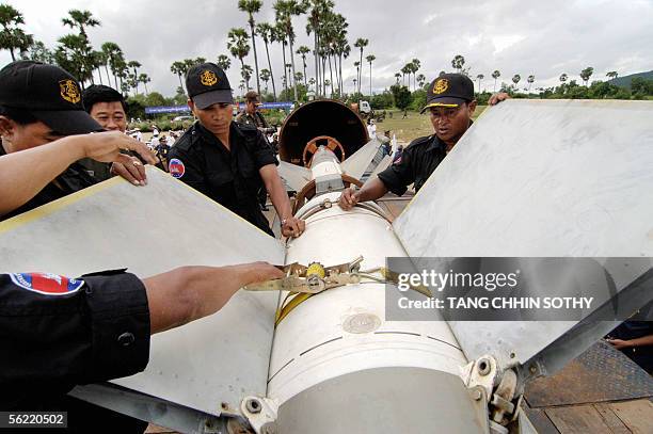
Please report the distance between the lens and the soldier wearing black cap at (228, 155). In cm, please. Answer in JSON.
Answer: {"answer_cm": 188.0}
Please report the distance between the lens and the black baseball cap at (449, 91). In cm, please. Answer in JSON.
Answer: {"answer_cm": 185.4}
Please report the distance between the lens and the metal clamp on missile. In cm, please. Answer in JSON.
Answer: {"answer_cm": 123.8}
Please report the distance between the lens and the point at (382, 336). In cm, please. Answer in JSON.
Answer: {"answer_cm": 107.0}
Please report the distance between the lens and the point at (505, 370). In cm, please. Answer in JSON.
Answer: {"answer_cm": 96.2}
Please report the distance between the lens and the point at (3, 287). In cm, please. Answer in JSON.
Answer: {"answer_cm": 75.3}
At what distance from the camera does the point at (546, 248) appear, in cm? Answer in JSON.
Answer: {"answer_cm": 101.0}
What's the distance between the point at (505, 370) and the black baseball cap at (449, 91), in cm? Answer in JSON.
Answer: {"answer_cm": 123.6}
